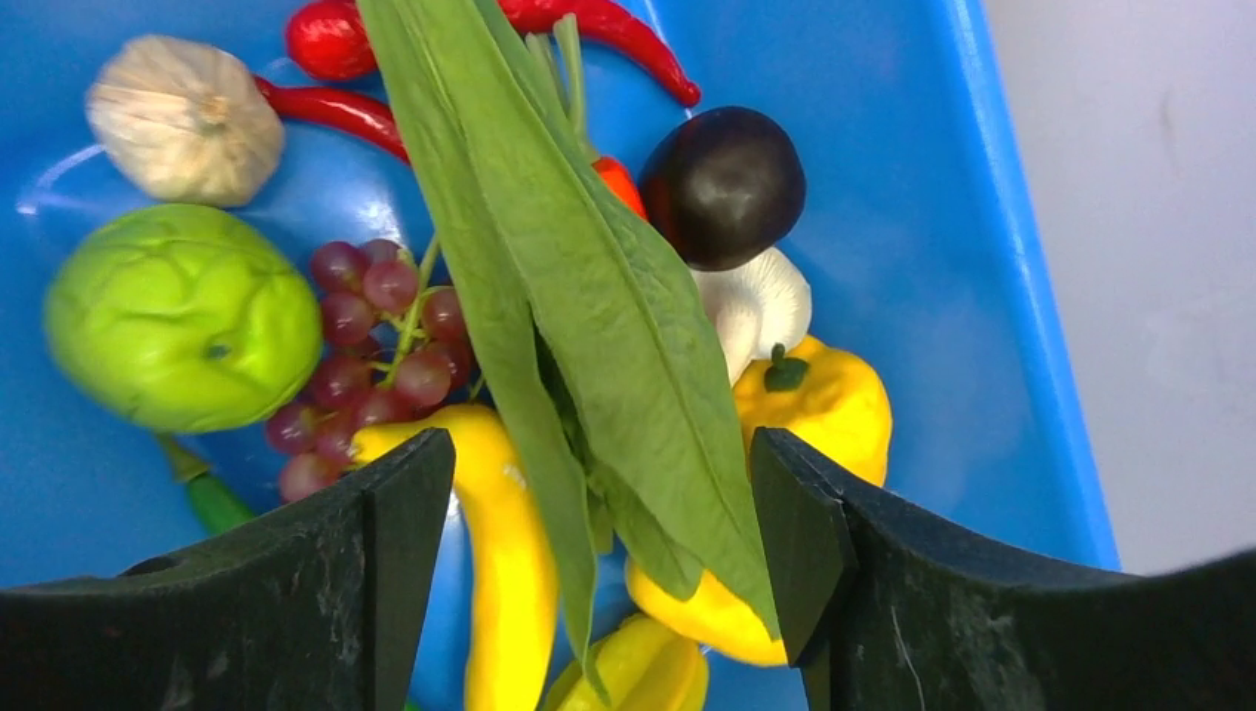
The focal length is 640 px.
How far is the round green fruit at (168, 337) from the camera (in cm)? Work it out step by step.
Real size ≈ 5.9 cm
Opposite edges: (102, 404), (266, 241)
Size in pixels = √((266 - 102)² + (404 - 241)²) = 231 px
Distance from the camera = focal length · real size / size in pixels = 640 · 5.9 / 231 = 16.3 cm
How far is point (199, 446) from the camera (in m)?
0.219
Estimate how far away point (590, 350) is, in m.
0.191
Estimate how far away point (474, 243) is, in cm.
19.4
